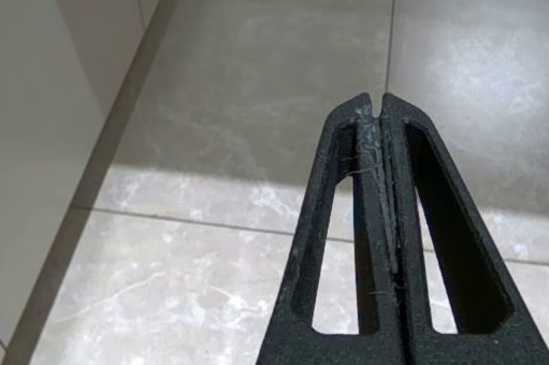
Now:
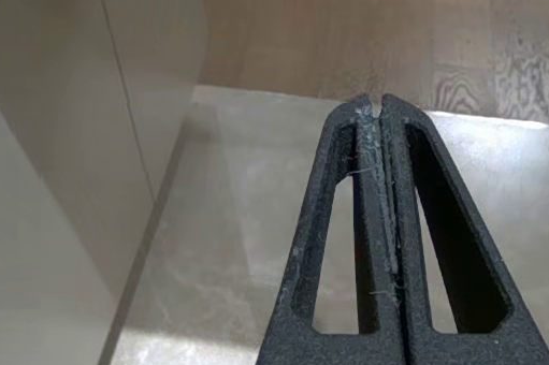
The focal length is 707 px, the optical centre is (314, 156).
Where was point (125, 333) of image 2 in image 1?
[113, 168]
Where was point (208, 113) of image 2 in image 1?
out of view
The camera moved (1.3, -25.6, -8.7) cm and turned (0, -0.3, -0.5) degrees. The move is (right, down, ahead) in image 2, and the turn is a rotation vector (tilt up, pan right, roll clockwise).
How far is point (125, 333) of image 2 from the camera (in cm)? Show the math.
Same point in image 1: (113, 168)
Lens distortion: small
Without the rotation = (113, 168) rotated by (0, 0.3, 0.5) degrees = (117, 166)
Parallax in y = 166 − 333 = -167 px
Pixels from centre = 166 − 156 = 10 px
Depth = (focal length × move down − pixels from centre × move ahead) ÷ parallax = (707 × (-25.6) − 10 × (-8.7)) ÷ (-167) = (-18099.2 − (-87)) ÷ (-167) = -18012.2 ÷ (-167) = 107.9 cm
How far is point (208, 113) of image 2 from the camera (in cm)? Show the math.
Same point in image 1: out of view, so can't triangulate
Estimated depth ≈ 138.0 cm
